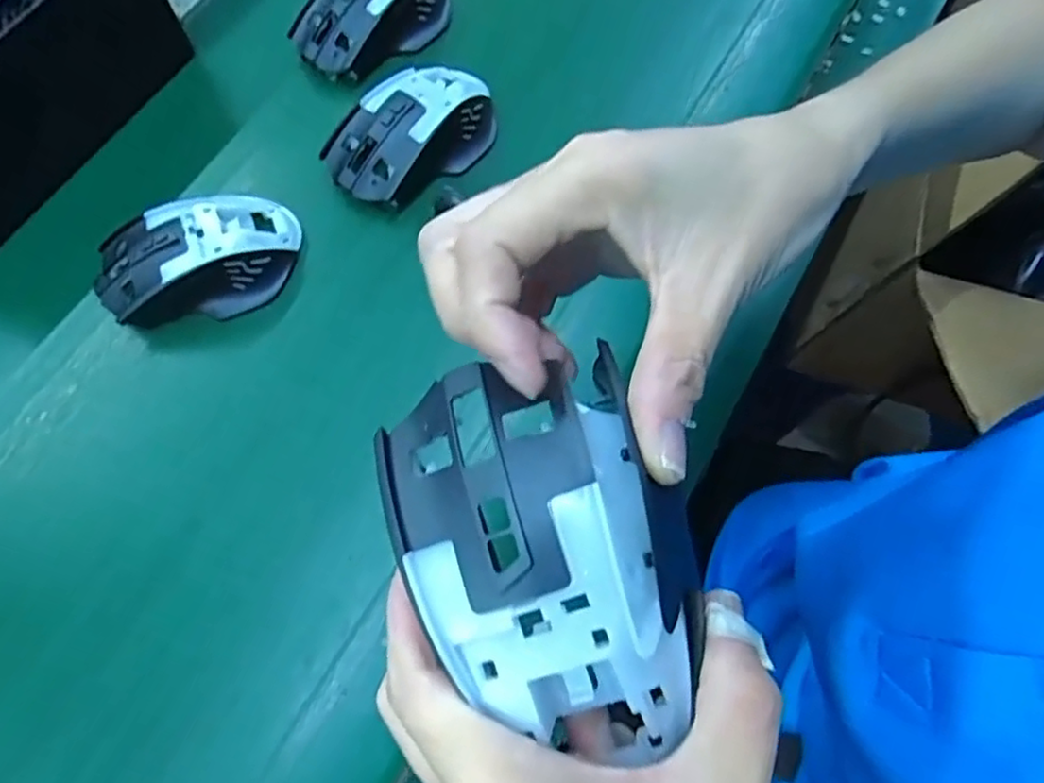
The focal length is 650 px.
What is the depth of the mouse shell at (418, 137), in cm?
39.8
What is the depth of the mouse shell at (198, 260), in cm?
37.6
